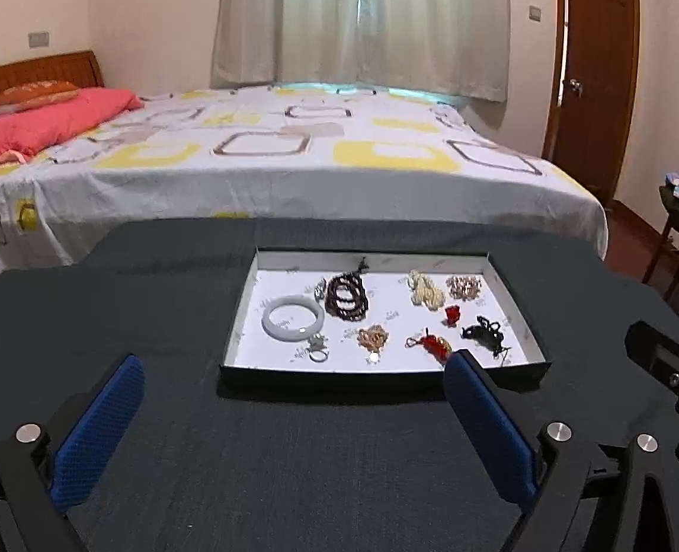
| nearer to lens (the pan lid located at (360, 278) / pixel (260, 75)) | Not visible. |
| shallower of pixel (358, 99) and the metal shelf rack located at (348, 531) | No metal shelf rack in view. |
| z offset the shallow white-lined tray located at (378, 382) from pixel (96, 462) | 24.5 cm. |
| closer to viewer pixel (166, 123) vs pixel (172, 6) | Pixel (166, 123). |
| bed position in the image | (266, 155) |
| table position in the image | (295, 493) |
